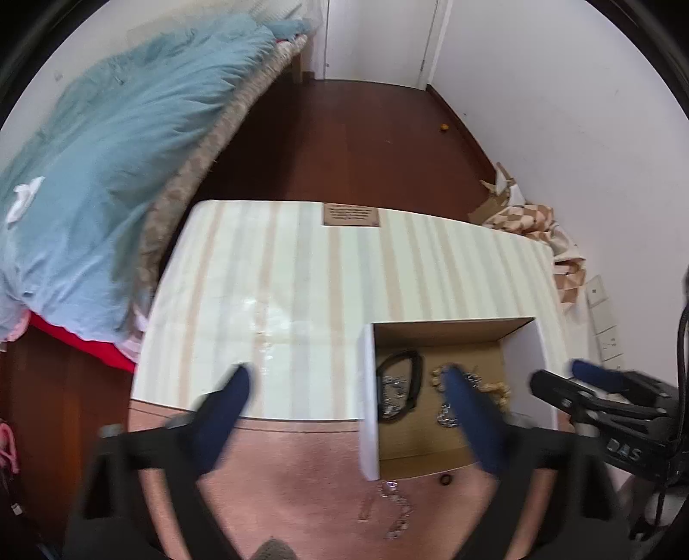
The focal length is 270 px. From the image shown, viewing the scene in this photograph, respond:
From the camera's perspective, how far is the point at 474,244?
1.116 ft

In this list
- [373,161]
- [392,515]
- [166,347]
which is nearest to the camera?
[392,515]

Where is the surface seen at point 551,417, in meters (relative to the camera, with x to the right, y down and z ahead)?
(0.191, 0.118, 0.171)

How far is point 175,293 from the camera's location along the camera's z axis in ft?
0.88

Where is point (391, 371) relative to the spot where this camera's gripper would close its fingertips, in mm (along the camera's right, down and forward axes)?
(44, 44, 120)

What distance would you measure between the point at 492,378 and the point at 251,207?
0.37 metres

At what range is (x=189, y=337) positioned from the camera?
0.25 m

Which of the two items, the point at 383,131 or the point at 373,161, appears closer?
the point at 373,161

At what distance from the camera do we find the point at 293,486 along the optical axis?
0.19 metres

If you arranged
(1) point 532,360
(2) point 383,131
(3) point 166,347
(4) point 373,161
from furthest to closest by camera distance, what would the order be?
(2) point 383,131 > (4) point 373,161 > (3) point 166,347 > (1) point 532,360

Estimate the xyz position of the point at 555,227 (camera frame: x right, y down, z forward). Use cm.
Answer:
(73.2, -22.6, 69.5)

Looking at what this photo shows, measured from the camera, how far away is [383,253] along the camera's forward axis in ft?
1.04

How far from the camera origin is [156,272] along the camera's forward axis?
34.1 cm

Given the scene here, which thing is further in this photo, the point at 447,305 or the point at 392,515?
the point at 447,305

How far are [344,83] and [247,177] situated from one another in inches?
53.68

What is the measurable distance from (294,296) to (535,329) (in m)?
0.26

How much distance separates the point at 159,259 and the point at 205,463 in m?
0.41

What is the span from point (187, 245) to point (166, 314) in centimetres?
9.7

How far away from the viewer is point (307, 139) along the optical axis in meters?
1.15

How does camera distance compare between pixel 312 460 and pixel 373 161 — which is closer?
pixel 312 460

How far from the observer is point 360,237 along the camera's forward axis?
32.4 cm

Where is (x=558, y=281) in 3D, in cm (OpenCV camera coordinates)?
(62.1, -3.2, 59.2)

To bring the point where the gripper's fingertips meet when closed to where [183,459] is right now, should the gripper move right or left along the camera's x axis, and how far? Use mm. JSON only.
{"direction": "left", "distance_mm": 46}

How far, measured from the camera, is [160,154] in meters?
0.28

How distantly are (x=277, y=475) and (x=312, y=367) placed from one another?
0.12m

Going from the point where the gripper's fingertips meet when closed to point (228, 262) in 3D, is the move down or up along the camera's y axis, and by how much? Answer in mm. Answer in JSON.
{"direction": "up", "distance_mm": 70}

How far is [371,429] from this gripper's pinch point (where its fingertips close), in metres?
0.07
